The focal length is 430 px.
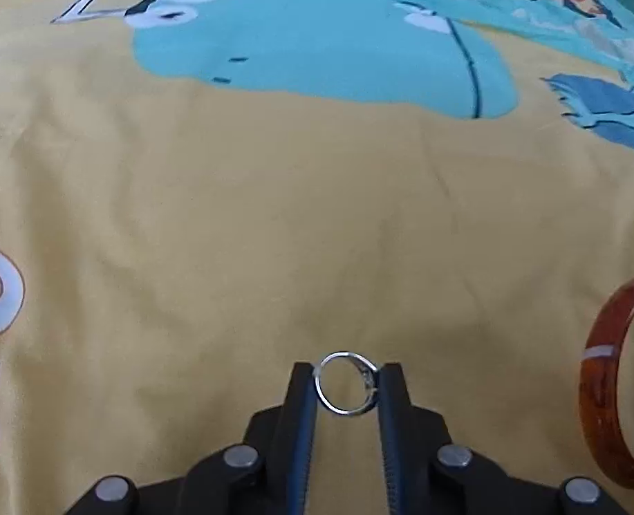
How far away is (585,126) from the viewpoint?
0.877 ft

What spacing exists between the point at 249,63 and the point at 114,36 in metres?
0.15

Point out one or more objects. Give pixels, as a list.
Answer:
- silver ring (346, 384)

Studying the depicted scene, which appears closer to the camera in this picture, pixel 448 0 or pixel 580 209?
pixel 580 209

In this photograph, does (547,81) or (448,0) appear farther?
(448,0)

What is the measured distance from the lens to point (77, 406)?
0.13 m

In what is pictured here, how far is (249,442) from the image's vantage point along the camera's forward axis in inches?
3.43

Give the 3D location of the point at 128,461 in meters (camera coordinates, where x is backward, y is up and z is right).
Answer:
(-0.123, -0.068, -0.065)

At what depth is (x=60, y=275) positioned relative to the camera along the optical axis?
0.534 feet

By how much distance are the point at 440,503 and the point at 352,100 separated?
0.23m

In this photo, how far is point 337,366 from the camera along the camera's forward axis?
14.8cm

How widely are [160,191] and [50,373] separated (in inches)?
3.92

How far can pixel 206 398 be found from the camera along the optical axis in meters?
0.14

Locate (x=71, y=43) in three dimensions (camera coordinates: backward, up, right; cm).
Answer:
(-30.1, 19.2, -22.5)

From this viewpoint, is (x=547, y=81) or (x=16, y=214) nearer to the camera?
(x=16, y=214)

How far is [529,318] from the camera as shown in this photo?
16.4 cm

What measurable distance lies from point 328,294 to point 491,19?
406mm

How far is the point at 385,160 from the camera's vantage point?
215mm
